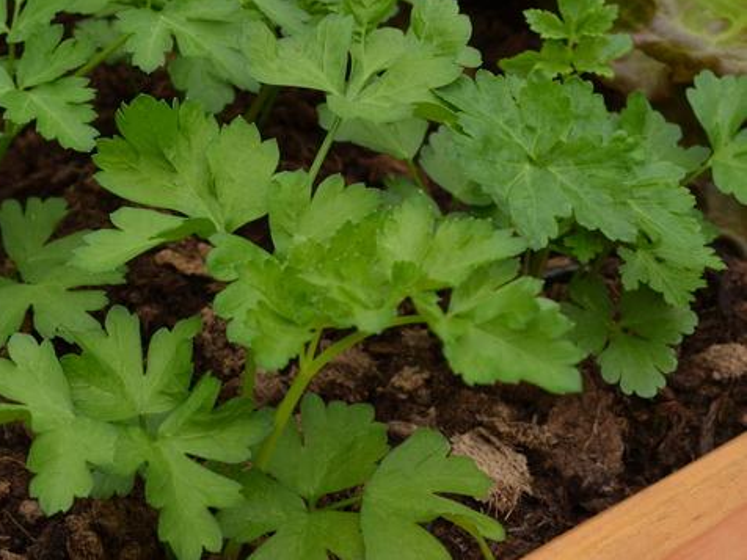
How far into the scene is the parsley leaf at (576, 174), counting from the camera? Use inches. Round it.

About 22 inches.

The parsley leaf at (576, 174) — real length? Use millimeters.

84 millimeters or so.

